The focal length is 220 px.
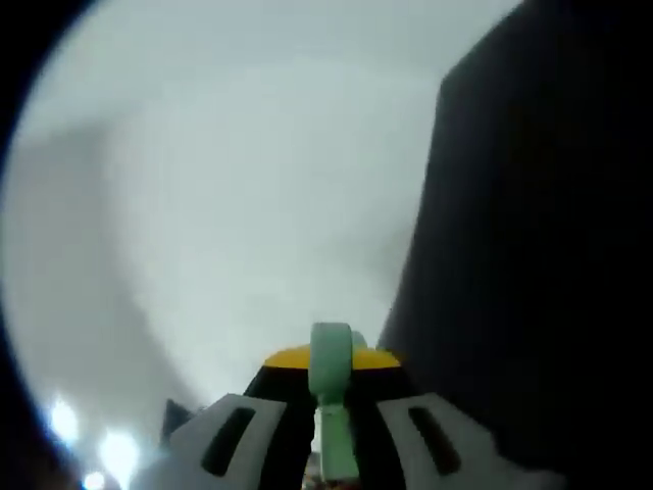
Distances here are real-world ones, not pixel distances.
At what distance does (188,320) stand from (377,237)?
985mm

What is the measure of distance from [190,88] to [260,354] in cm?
113.2

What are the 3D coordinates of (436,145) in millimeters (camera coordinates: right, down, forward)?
(243, -221, 395)

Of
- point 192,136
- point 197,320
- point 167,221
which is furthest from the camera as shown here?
point 197,320

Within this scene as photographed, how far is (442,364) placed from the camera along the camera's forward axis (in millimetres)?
216

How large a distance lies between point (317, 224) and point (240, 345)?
2.360 ft

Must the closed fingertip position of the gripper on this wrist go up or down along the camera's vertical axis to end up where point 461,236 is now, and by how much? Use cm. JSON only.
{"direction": "up", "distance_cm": 6.8}

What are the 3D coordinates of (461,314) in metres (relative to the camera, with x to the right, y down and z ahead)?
(0.161, 0.082, 0.211)

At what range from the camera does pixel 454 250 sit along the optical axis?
0.268 meters

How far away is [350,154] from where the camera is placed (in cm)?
51.0

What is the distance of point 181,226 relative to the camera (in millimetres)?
681

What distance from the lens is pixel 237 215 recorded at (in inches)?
24.75

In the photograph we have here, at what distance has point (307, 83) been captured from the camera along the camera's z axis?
0.442m

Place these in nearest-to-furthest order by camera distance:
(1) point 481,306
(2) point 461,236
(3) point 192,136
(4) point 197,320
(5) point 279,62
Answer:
1. (1) point 481,306
2. (2) point 461,236
3. (5) point 279,62
4. (3) point 192,136
5. (4) point 197,320

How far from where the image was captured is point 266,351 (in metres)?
0.875

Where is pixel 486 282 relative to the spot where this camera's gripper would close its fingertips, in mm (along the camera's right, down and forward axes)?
(153, -18, 47)

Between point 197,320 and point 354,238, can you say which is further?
point 197,320

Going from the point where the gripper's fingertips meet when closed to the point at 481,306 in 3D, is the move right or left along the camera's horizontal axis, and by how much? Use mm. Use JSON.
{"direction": "right", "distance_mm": 148}

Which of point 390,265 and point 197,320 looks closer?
point 390,265

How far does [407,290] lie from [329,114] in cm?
47.9

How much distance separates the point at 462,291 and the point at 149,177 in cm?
102.1

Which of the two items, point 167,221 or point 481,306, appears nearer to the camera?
point 481,306

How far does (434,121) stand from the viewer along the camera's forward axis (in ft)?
1.320

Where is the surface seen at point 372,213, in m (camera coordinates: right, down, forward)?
(0.125, -0.085, 0.565)

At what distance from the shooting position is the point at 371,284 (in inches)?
25.71

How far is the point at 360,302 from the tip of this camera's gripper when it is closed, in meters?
0.585

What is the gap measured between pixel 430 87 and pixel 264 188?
0.536m
